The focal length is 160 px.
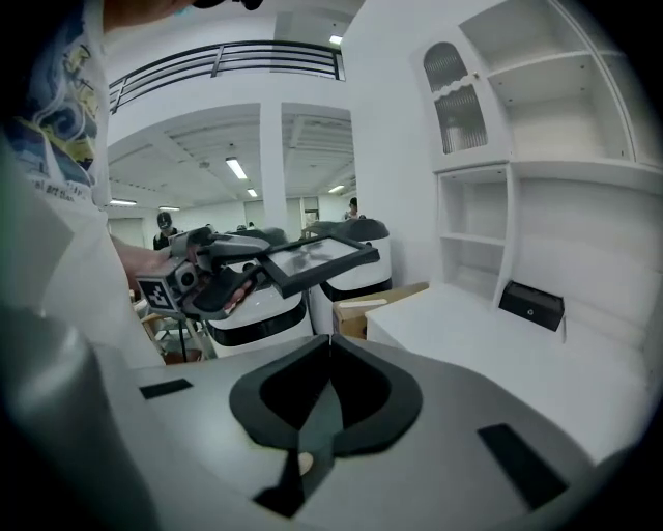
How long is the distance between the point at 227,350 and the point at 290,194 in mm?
3893

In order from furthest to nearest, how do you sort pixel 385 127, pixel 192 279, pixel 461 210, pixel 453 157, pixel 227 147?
pixel 227 147, pixel 385 127, pixel 461 210, pixel 453 157, pixel 192 279

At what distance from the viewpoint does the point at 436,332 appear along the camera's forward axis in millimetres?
385

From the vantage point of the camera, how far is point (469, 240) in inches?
18.10

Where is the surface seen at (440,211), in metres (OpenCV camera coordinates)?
(0.433, -0.205, 0.539)

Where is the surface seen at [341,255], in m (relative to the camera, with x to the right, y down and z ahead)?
(0.012, -0.010, 0.222)

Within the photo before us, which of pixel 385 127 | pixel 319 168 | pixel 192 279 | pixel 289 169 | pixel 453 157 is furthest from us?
pixel 319 168

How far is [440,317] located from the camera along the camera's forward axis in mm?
441

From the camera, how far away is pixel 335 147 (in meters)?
2.732

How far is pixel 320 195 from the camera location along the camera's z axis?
158.51 inches

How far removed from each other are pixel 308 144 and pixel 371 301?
298.8 centimetres

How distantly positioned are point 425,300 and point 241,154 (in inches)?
136.13

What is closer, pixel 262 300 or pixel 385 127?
pixel 262 300

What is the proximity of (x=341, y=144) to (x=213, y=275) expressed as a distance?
3345mm

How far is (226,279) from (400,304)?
1.827ft

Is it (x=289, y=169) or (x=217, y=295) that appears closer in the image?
(x=217, y=295)

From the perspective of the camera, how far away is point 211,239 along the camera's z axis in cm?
19.8

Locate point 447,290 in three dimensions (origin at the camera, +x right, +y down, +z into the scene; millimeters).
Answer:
(499, 125, 591)

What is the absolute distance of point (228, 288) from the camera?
0.187 meters

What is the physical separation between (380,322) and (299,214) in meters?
3.872

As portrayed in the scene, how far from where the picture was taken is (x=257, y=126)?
1673mm

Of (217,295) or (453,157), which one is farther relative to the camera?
(453,157)

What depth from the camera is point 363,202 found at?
59.44 inches
